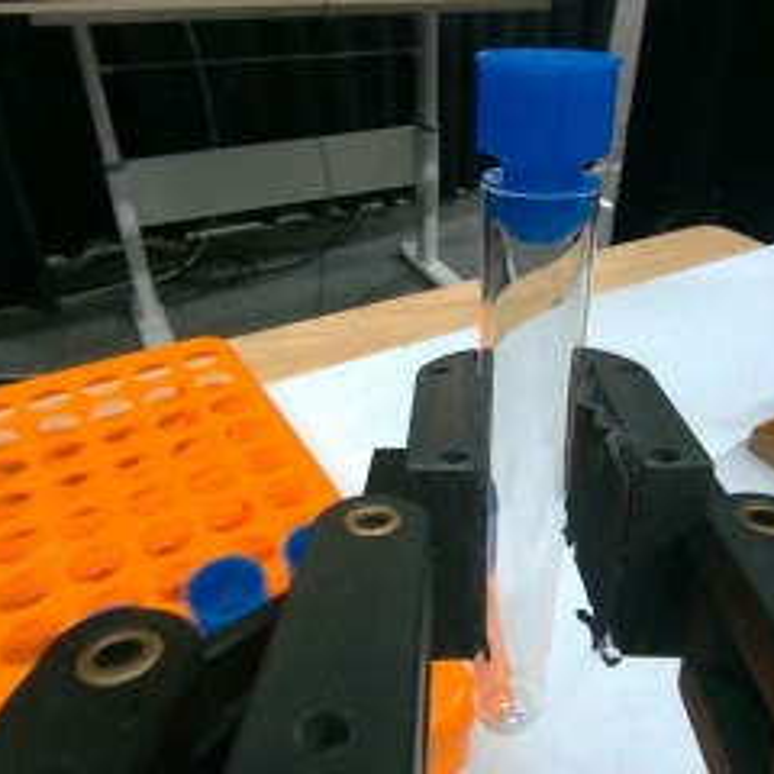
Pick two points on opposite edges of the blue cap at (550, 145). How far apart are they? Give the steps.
Physical size ≈ 1.3 cm
Edges: (478, 145), (611, 145)
Size in the image = 611 − 478 = 133 px
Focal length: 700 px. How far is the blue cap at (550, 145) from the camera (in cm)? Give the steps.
Distance = focal length × physical size / size in the image = 700 × 1.3 / 133 = 6.8 cm
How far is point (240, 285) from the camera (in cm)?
188.7
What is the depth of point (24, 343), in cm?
163.1
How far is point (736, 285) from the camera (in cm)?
53.8
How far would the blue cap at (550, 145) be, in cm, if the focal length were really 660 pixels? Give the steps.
Distance = focal length × physical size / size in the image = 660 × 1.3 / 133 = 6.5 cm
